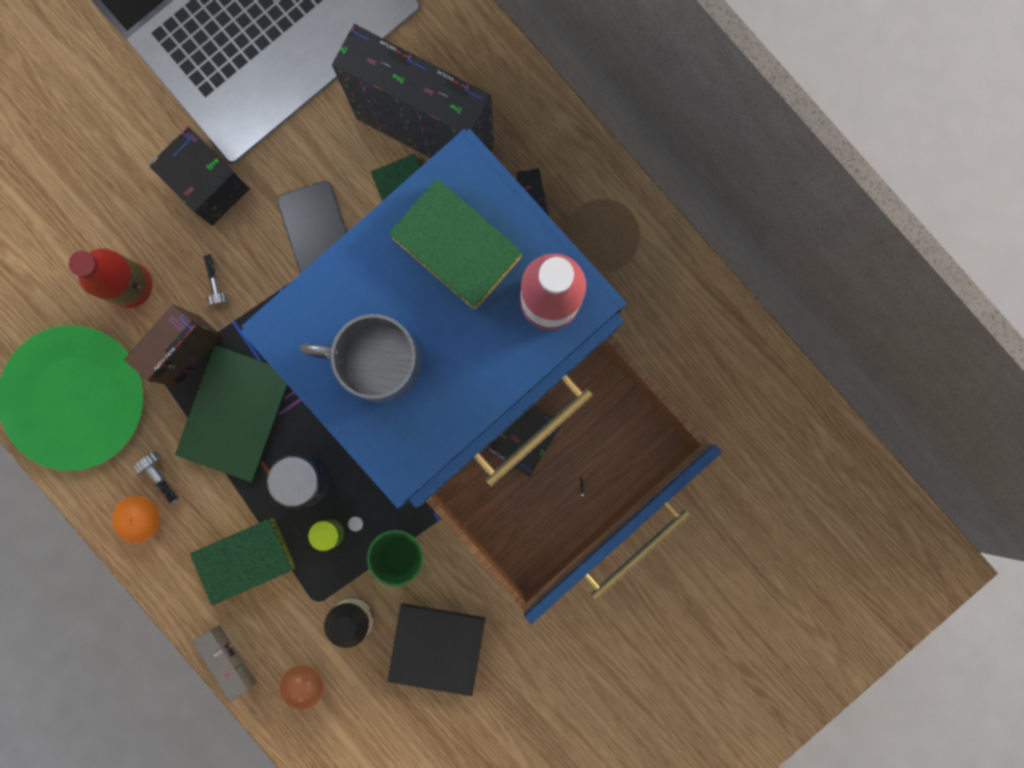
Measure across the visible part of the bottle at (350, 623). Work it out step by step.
True span ≈ 5.1 cm
Endpoints: (334, 607), (364, 637)
Apparent span = √((364 − 334)² + (637 − 607)²) = 42 px
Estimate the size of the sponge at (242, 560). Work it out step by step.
True span ≈ 11.6 cm
Endpoints: (200, 579), (284, 542)
Apparent span = √((284 − 200)² + (579 − 542)²) = 92 px
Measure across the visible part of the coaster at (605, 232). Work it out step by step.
True span ≈ 9.4 cm
Endpoints: (582, 206), (630, 259)
Apparent span = √((630 − 582)² + (259 − 206)²) = 72 px
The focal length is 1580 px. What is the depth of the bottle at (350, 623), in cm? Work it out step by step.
Distance = focal length × true span ÷ apparent span = 1580 × 5.1 ÷ 42 = 191.9 cm
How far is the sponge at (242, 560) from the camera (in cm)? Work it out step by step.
Distance = focal length × true span ÷ apparent span = 1580 × 11.6 ÷ 92 = 199.2 cm
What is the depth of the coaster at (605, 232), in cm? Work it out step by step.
Distance = focal length × true span ÷ apparent span = 1580 × 9.4 ÷ 72 = 206.3 cm
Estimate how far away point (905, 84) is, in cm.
275.4
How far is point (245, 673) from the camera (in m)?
2.010
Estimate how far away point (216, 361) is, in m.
2.036
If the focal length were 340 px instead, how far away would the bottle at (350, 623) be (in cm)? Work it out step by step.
Distance = focal length × true span ÷ apparent span = 340 × 5.1 ÷ 42 = 41.3 cm
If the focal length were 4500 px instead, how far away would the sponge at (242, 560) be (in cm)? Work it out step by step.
Distance = focal length × true span ÷ apparent span = 4500 × 11.6 ÷ 92 = 567.4 cm
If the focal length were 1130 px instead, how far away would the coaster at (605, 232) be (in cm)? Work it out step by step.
Distance = focal length × true span ÷ apparent span = 1130 × 9.4 ÷ 72 = 147.5 cm
